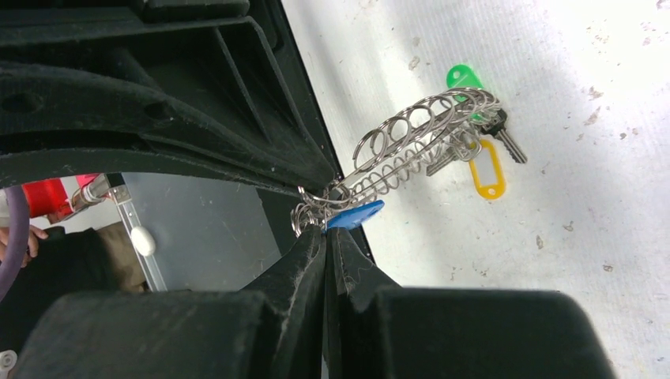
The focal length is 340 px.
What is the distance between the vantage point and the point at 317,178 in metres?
0.152

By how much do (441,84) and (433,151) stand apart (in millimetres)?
57

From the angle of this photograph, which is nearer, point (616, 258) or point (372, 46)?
point (616, 258)

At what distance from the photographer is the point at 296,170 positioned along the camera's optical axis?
0.145 metres

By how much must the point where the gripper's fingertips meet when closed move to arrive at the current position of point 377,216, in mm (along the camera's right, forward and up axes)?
(48, 197, -10)

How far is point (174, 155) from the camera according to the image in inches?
5.00

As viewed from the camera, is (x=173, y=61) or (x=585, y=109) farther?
(x=585, y=109)

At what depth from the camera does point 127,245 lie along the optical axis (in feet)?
2.849

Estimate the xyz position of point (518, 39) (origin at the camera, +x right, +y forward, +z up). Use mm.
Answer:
(131, 238, 105)

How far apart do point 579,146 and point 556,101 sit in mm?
35

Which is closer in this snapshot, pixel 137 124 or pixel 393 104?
pixel 137 124

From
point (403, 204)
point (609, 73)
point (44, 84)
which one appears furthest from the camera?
point (403, 204)

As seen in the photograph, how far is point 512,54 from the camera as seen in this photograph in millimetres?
243

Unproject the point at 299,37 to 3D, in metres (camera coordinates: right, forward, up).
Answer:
(-0.033, 0.344, 0.152)

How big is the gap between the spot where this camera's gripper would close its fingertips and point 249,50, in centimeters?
8.6

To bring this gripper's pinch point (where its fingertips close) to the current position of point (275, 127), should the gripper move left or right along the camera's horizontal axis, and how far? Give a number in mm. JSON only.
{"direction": "left", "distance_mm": 22}

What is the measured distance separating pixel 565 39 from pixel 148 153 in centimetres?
25.6

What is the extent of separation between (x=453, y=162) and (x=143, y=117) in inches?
9.59

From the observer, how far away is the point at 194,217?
55.0cm

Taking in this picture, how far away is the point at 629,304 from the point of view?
24.2cm

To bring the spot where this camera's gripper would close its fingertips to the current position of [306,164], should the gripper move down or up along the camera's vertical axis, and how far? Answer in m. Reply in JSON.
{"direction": "up", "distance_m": 0.029}

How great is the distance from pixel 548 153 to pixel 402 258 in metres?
0.161

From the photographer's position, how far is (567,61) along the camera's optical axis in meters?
0.226

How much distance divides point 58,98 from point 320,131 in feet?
0.923

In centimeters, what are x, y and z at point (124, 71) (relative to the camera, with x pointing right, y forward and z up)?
(-6.2, 10.1, 3.5)

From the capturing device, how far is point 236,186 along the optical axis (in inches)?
18.29

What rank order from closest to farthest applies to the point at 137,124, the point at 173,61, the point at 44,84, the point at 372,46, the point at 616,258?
the point at 44,84, the point at 137,124, the point at 173,61, the point at 616,258, the point at 372,46
